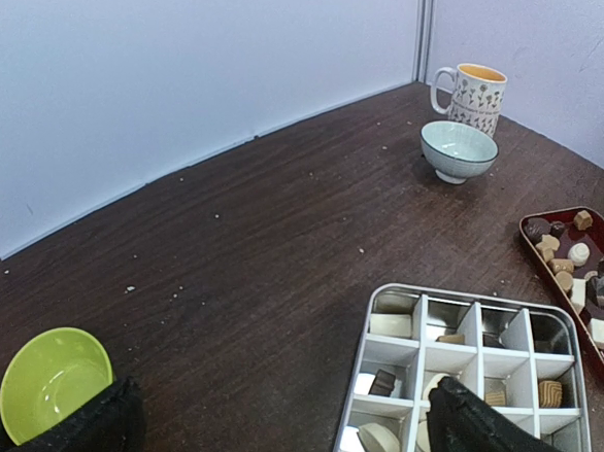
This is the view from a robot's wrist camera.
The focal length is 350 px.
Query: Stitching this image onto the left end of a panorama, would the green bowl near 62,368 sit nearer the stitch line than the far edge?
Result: no
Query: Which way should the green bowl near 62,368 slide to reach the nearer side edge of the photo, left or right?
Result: left
